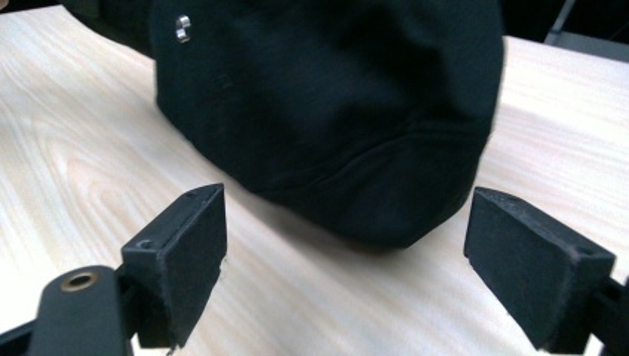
Is pixel [543, 22] nearer to the point the photo was taken from than the hat at [334, 95]? True or false?
Answer:
false
Check the photo: how much farther is pixel [427, 257] than pixel [181, 335] in inches? No need to be exact.
Answer:
4
quick check: pixel [242, 272] or pixel [525, 157] closer to cam?
Answer:
pixel [242, 272]
